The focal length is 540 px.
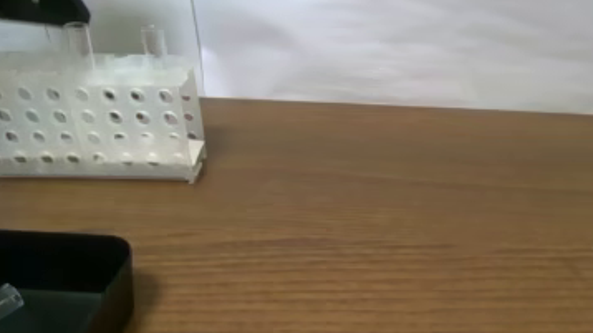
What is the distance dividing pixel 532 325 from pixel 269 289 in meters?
0.173

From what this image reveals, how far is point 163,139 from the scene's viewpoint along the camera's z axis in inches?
18.55

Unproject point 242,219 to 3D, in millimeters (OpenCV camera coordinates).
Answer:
(-41, 43, 439)

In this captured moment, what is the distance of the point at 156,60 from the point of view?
483 mm

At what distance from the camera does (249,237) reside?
1.365 ft

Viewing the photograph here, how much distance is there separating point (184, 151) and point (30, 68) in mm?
131

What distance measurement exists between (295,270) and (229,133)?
0.756 feet

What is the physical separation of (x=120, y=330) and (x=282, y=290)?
10.0 centimetres

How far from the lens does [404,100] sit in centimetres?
61.9

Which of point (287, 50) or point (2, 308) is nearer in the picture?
point (2, 308)

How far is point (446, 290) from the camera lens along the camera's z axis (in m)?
0.351

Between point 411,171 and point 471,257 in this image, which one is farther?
point 411,171

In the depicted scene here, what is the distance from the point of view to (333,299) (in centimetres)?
35.2

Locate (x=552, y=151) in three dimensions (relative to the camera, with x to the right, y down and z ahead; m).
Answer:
(0.256, -0.016, 0.516)

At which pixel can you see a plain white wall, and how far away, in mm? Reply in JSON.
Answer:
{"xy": [545, 2], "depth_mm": 543}

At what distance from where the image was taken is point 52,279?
0.366 meters

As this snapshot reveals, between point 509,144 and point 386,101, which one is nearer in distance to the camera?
point 509,144

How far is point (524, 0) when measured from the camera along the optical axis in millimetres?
547
